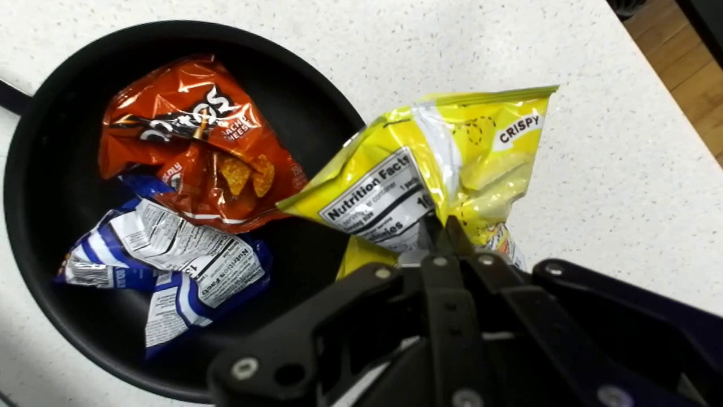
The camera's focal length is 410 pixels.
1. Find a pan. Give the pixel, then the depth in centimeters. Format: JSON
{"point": [317, 113], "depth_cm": 32.2}
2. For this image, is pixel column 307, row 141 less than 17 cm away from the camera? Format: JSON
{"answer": false}
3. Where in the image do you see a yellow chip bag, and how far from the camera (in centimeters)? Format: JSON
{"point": [480, 141], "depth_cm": 16.2}
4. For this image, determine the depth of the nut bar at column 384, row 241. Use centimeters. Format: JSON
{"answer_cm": null}
